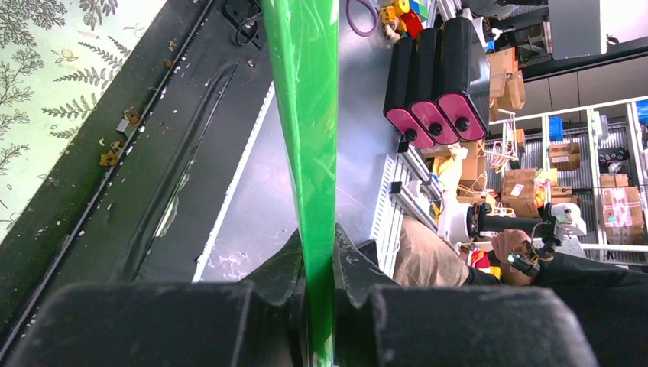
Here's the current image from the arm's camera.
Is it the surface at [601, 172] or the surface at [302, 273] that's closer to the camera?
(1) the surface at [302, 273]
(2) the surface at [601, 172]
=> (1) the surface at [302, 273]
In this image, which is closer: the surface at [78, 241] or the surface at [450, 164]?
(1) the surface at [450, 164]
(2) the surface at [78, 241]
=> (2) the surface at [78, 241]
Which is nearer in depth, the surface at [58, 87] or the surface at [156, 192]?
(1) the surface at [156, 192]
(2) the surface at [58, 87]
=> (2) the surface at [58, 87]
